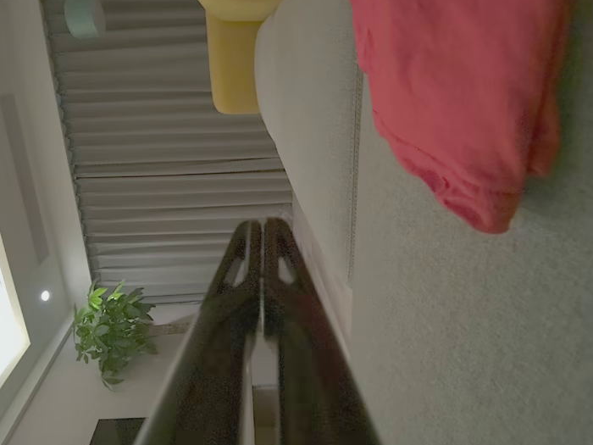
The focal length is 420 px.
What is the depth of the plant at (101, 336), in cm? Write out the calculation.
Physical size ≈ 66.5 cm
Edges: (78, 356), (144, 302)
Apparent size = √((144 − 78)² + (356 − 302)²) = 85 px
Depth = focal length × physical size ÷ apparent size = 420 × 66.5 ÷ 85 = 328.6 cm
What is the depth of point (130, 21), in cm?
346.8
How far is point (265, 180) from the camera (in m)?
3.947
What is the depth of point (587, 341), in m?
0.138
